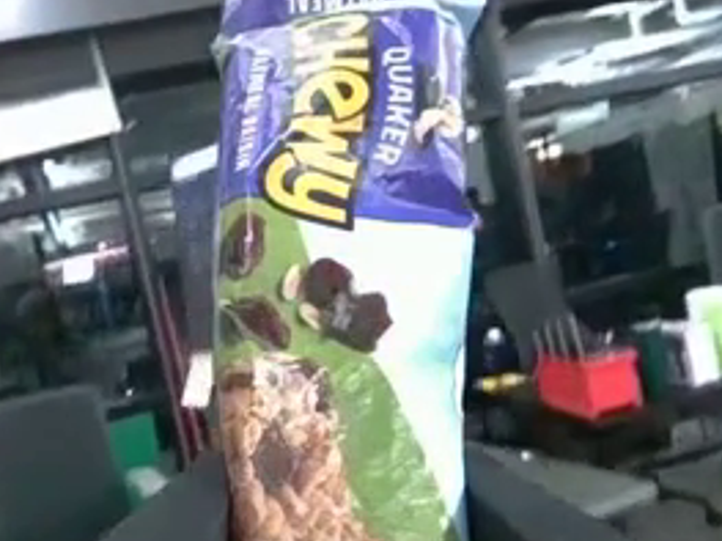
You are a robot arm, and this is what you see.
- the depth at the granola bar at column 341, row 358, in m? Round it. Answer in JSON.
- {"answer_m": 0.1}
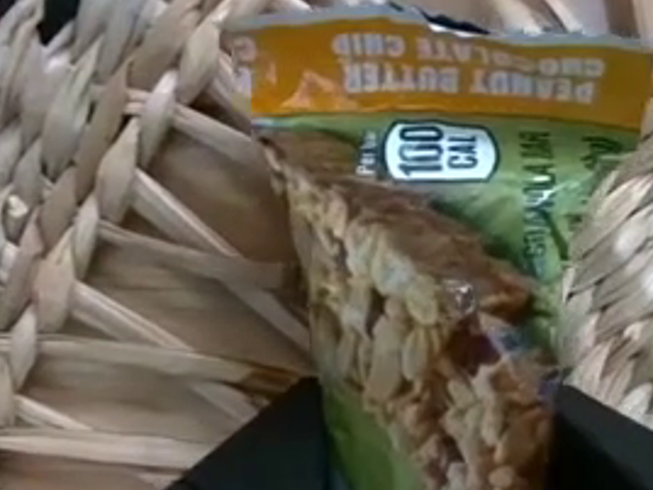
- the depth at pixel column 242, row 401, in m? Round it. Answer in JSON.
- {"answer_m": 0.1}
